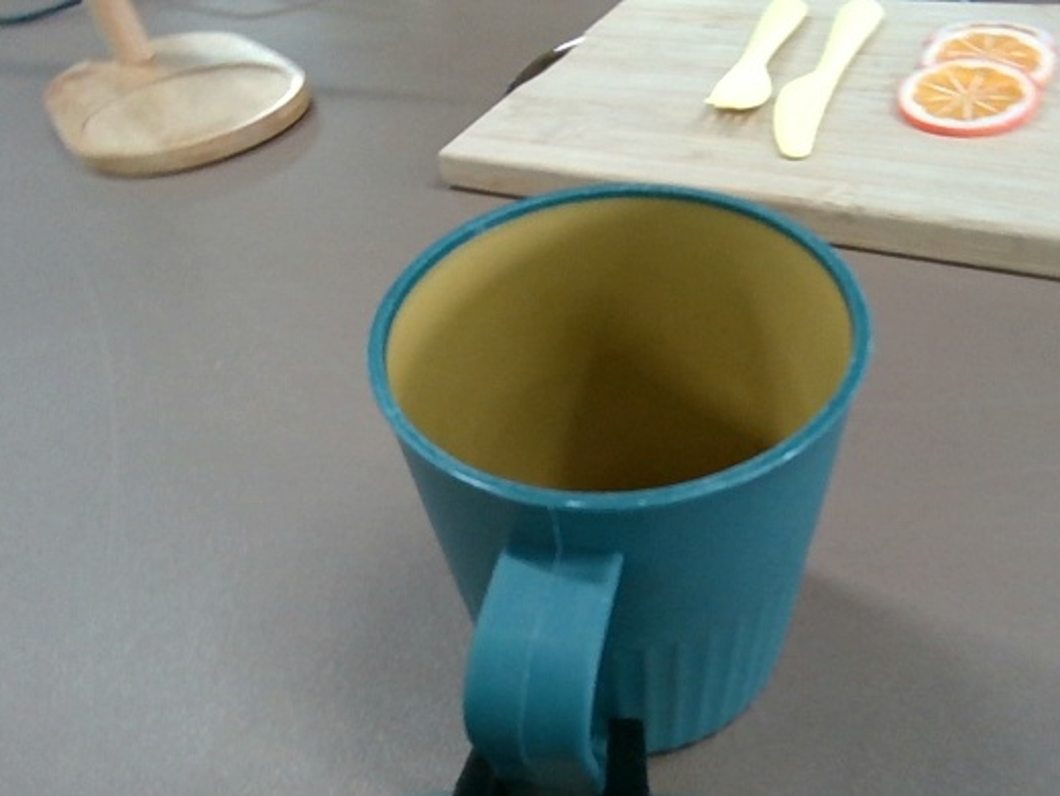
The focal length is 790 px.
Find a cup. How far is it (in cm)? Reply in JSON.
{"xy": [615, 367], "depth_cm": 17.9}
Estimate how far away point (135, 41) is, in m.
0.505
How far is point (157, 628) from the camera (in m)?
0.217
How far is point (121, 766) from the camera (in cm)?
19.1
